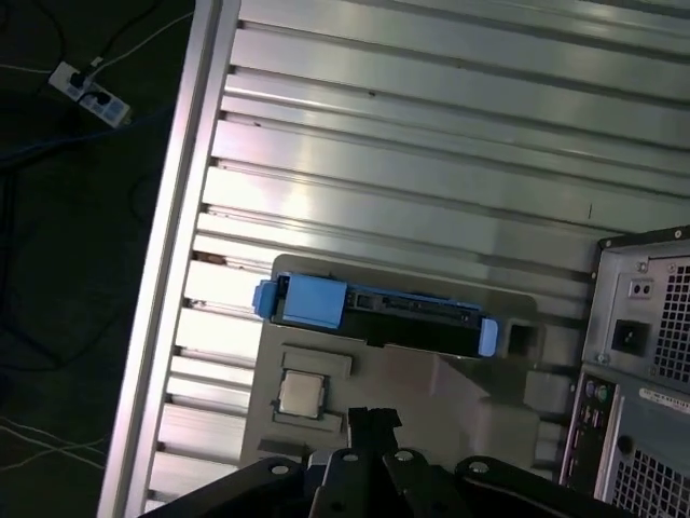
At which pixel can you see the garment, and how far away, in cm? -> Not in this picture.
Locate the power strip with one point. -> [92, 92]
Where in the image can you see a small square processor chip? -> [302, 394]
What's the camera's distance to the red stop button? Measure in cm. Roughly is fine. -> No red stop button visible.
